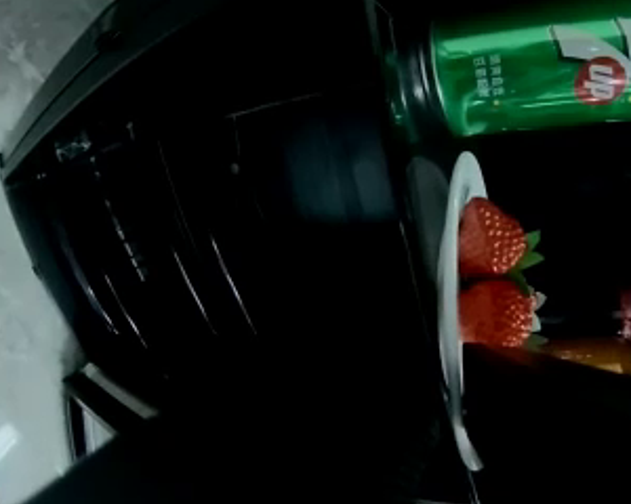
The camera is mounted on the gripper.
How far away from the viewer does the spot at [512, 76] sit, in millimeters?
82 millimeters

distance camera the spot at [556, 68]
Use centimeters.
7.2 centimeters

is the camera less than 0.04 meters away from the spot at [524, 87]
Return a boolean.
false

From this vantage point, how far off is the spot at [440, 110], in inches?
4.2 inches

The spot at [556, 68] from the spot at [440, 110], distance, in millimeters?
47 millimeters

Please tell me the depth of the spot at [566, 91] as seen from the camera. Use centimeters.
7.5 centimeters

